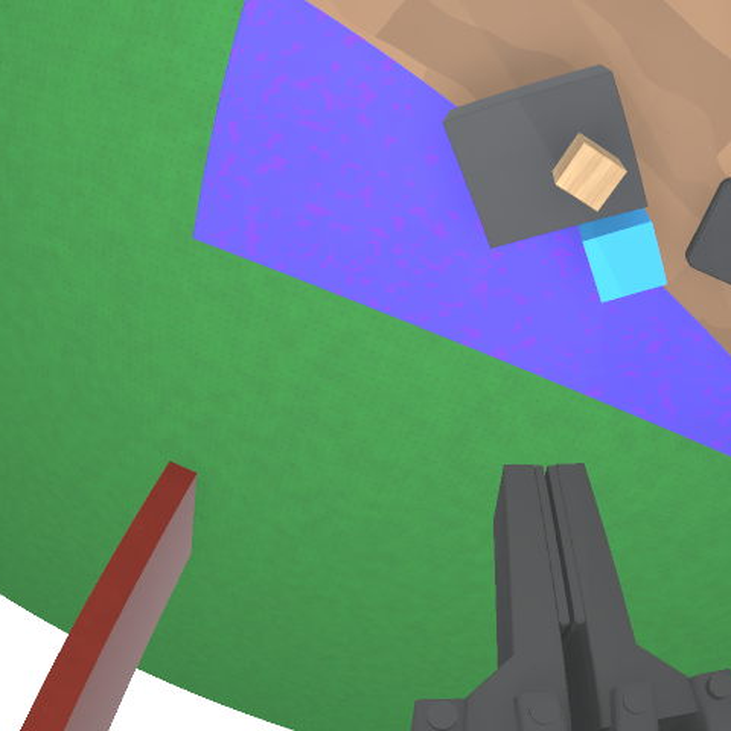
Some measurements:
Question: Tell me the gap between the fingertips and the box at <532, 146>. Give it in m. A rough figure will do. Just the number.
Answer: 0.26

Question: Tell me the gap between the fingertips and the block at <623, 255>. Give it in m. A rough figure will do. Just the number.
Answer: 0.27

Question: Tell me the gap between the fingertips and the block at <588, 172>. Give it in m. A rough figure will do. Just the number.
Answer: 0.23

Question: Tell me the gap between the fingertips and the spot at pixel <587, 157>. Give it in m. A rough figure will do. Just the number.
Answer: 0.23

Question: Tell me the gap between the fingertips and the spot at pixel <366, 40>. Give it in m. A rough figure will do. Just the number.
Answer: 0.33

